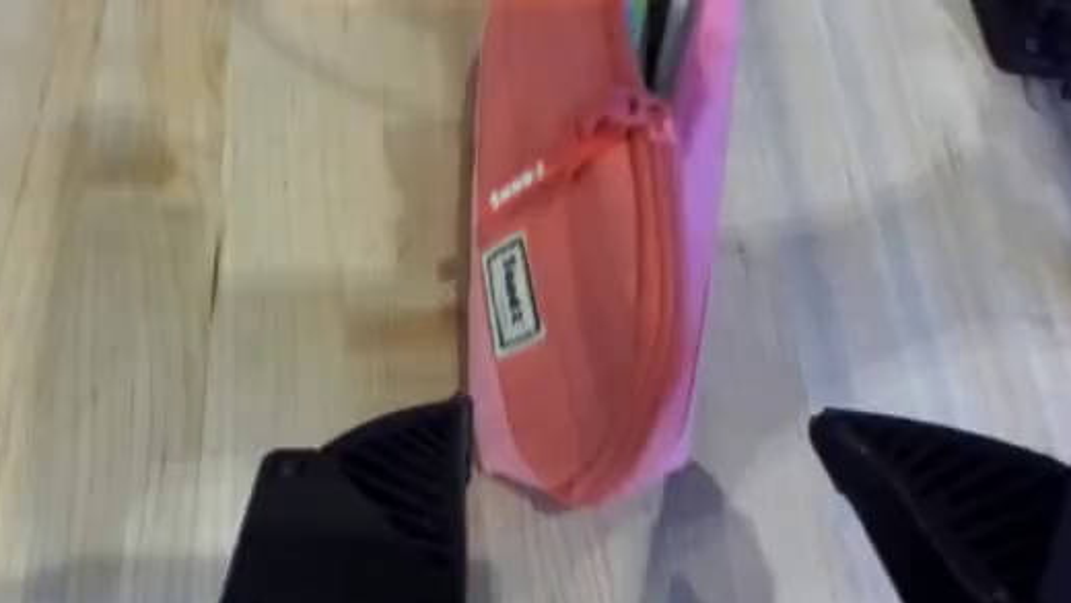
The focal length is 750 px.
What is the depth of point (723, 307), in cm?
30.7
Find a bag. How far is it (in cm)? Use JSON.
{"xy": [598, 153], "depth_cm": 20.9}
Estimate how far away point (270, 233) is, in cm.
27.3
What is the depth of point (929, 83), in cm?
38.4
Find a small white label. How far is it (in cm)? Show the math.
Location: (511, 297)
Opposite edges: (499, 243), (520, 348)
Apparent size = √((520 − 499)² + (348 − 243)²) = 107 px
Physical size ≈ 3.5 cm
Depth = focal length × physical size / apparent size = 750 × 3.5 / 107 = 24.5 cm
